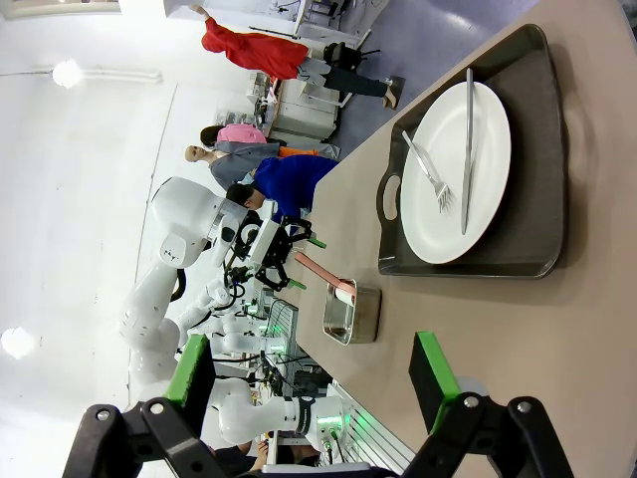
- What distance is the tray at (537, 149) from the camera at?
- approx. 33.5 centimetres
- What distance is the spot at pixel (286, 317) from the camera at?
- approx. 241.7 centimetres
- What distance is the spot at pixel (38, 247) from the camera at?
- approx. 360.9 centimetres
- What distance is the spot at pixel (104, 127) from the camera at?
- approx. 384.3 centimetres
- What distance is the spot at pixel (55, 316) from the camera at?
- approx. 369.8 centimetres
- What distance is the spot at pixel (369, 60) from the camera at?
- approx. 335.8 centimetres
